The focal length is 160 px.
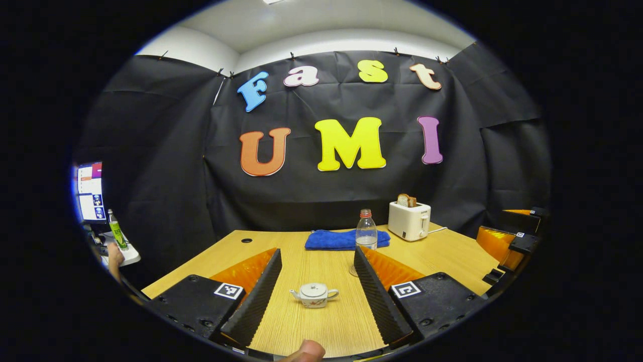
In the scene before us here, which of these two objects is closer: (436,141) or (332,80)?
(436,141)

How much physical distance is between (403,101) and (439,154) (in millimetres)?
382

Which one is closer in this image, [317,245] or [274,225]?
[317,245]

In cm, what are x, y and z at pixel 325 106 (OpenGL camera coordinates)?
(3.3, 46.1, -75.9)

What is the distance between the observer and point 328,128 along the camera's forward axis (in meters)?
0.755

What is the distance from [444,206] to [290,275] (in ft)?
2.764

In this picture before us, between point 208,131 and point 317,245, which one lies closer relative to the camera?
point 317,245

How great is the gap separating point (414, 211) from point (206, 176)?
1.060m

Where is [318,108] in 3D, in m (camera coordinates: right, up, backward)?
(-0.004, 0.447, -0.766)

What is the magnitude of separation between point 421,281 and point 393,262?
0.140 feet

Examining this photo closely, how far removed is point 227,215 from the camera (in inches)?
31.36

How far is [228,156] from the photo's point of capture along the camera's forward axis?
78.9 centimetres

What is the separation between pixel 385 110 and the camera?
2.342 feet

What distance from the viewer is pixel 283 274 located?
0.395 meters

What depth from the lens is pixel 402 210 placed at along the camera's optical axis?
1.901ft

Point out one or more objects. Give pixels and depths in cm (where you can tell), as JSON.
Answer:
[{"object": "table", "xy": [452, 248]}, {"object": "teapot", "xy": [314, 294], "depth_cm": 23.0}, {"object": "toaster", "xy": [409, 220], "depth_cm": 52.7}, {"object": "blue cloth", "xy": [331, 239], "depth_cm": 60.5}, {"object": "water bottle", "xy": [365, 233]}]

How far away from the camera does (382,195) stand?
28.55 inches

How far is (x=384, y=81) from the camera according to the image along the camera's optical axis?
2.322 ft
